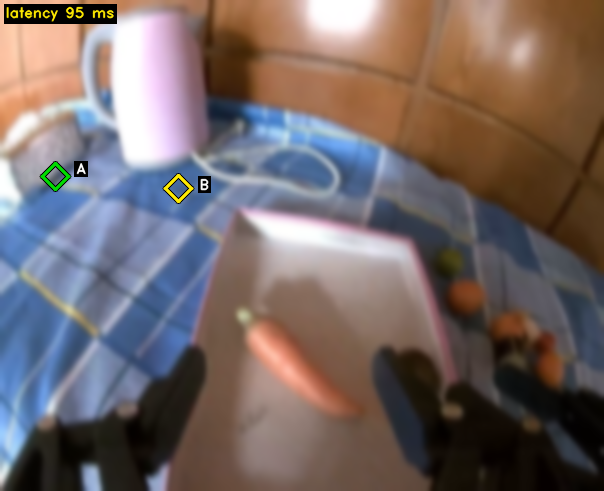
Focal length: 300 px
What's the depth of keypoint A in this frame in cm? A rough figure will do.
35 centimetres

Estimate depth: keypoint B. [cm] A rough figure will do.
35 centimetres

